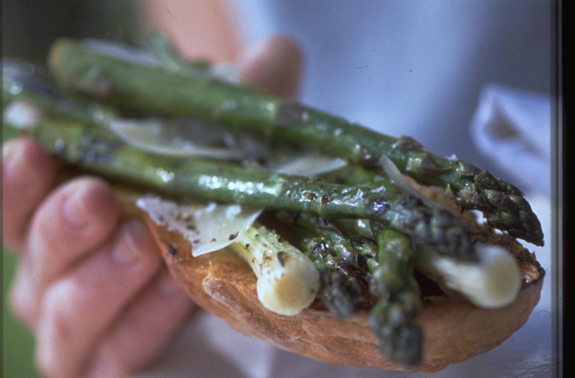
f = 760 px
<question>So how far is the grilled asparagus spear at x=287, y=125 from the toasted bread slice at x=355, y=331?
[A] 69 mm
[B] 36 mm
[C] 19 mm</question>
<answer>A</answer>
